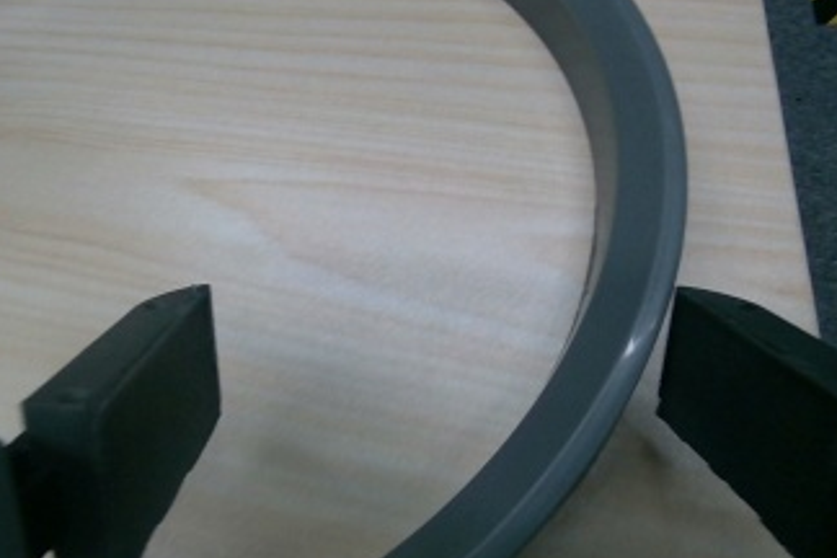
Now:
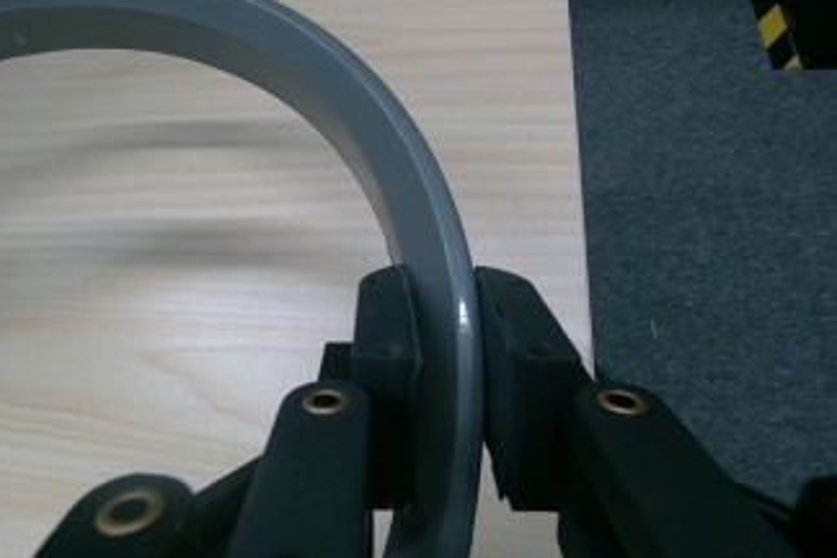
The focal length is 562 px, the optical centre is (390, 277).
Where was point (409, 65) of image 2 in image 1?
out of view
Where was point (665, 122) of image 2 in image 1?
hidden
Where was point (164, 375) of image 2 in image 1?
[221, 210]
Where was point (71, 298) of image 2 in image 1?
[92, 109]
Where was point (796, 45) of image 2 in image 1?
out of view
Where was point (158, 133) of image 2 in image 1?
out of view
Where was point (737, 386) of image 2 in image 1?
hidden
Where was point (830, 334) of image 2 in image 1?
out of view
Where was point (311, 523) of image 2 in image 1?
on the gripper
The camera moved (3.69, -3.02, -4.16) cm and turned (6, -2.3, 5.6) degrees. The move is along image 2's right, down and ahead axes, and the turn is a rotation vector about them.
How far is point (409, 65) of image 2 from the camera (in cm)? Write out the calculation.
In image 1: out of view, so can't triangulate
Depth ≈ 25.2 cm
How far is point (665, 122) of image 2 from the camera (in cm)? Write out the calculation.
In image 1: hidden, so can't triangulate
Depth ≈ 105.7 cm
